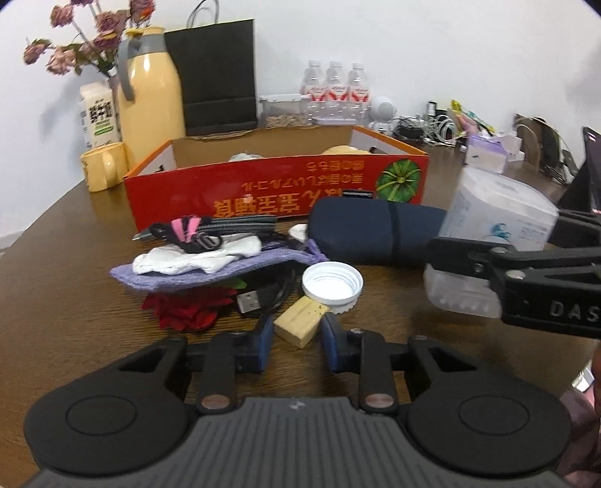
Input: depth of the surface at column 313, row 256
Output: 0.201 meters
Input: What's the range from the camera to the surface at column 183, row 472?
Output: 0.036 meters
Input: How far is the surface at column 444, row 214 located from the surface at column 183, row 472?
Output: 0.269 meters
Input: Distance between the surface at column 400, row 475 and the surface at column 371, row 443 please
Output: 0.011 meters
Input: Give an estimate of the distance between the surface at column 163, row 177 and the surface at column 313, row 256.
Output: 0.156 meters
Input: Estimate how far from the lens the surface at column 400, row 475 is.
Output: 0.036 meters
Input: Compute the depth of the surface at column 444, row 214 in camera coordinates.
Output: 0.239 meters
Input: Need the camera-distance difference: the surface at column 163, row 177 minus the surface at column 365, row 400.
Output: 0.170 meters
